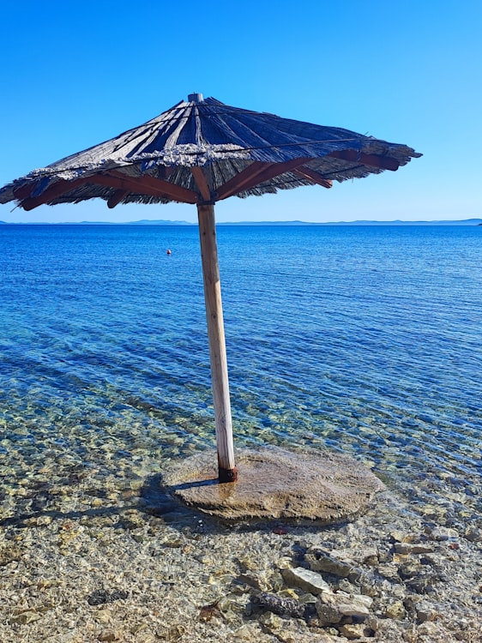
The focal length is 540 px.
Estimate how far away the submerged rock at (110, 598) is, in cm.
458.6
